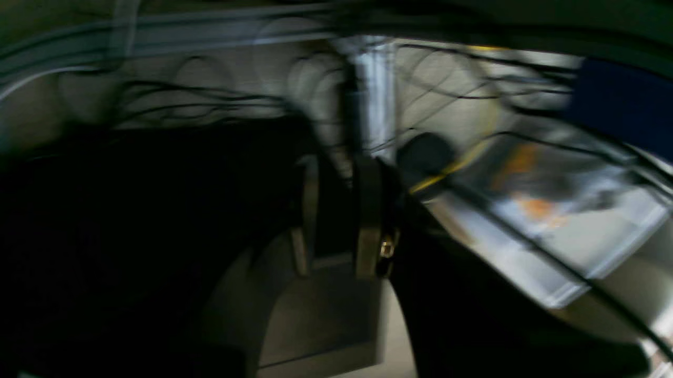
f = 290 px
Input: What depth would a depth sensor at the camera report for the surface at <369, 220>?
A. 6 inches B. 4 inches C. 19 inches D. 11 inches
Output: B
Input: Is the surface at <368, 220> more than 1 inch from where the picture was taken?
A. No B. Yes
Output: B
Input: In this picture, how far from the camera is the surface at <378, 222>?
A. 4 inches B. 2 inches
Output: A
